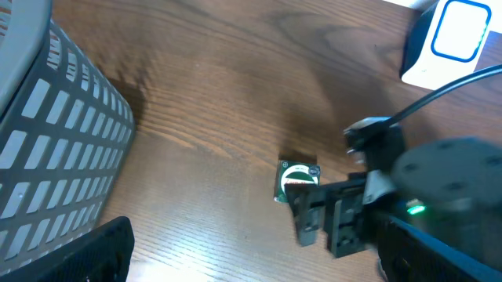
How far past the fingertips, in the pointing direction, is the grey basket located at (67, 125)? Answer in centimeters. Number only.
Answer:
12.1
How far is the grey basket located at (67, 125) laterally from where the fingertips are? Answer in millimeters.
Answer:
left 152
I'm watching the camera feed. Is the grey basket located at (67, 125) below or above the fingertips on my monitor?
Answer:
above
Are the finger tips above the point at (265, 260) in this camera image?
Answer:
yes
